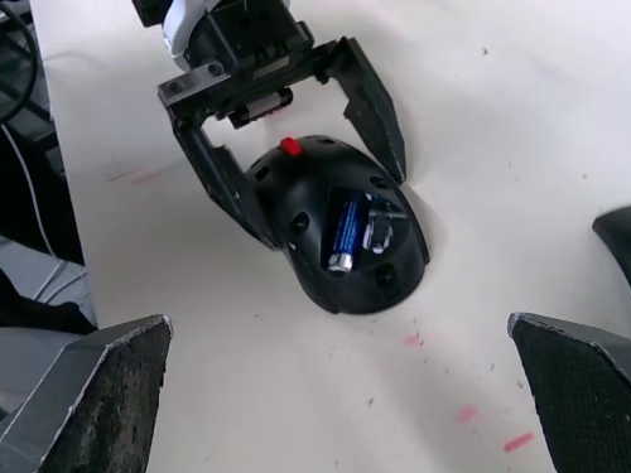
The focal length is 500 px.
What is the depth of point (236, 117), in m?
0.252
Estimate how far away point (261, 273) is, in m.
0.238
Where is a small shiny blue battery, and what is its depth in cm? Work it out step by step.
Position in the image: (347, 236)
Edge pixels: (338, 271), (359, 193)
Apparent size = sqrt((359 - 338)**2 + (271 - 193)**2) = 81 px
Actual size ~ 3.6 cm
Distance = focal length * actual size / apparent size = 500 * 3.6 / 81 = 22.2 cm
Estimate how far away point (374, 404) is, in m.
0.192
